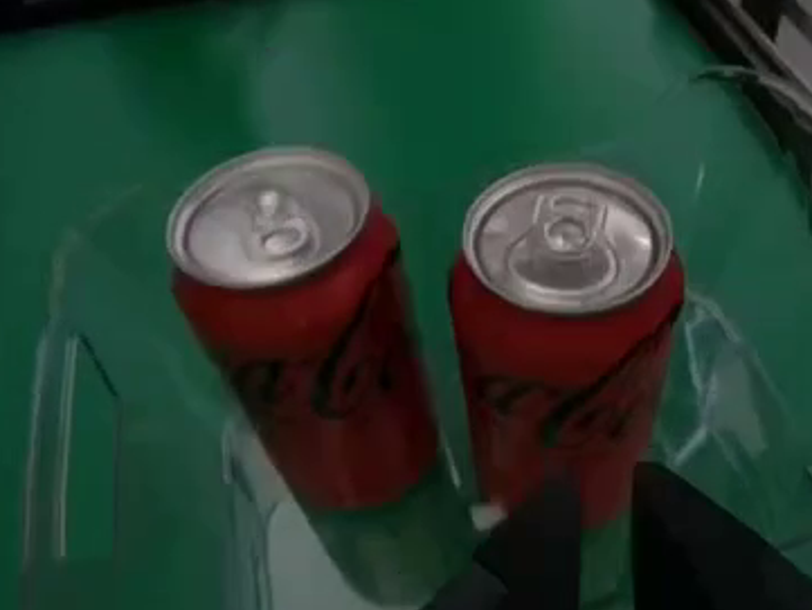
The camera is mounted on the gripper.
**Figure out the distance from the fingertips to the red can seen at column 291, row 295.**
About 109 millimetres.

